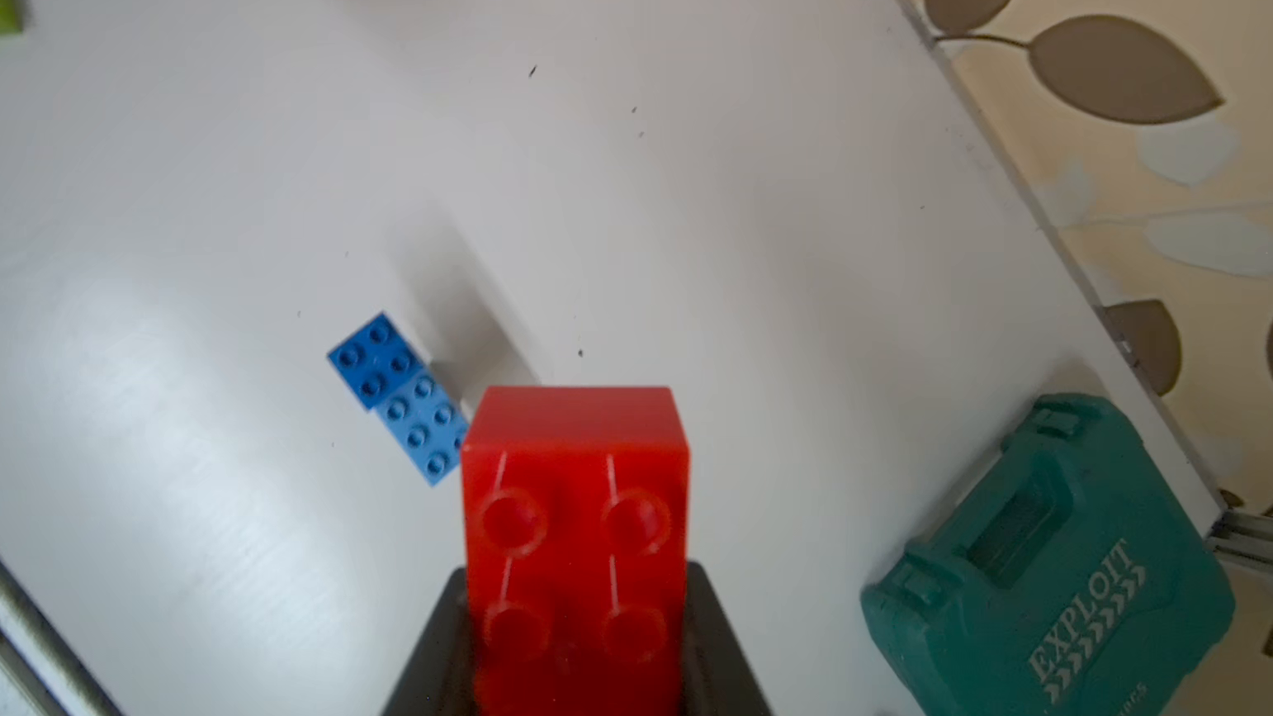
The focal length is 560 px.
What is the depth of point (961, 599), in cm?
36.1
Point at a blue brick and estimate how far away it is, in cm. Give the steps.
Location: (419, 413)
Endpoints: (402, 446), (457, 405)
Size in the image = sqrt((457 - 402)^2 + (446 - 405)^2) = 69 px
Actual size: about 3.5 cm
Depth = focal length * actual size / size in the image = 560 * 3.5 / 69 = 28.4 cm
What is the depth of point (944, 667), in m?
0.351
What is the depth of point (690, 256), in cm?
41.8
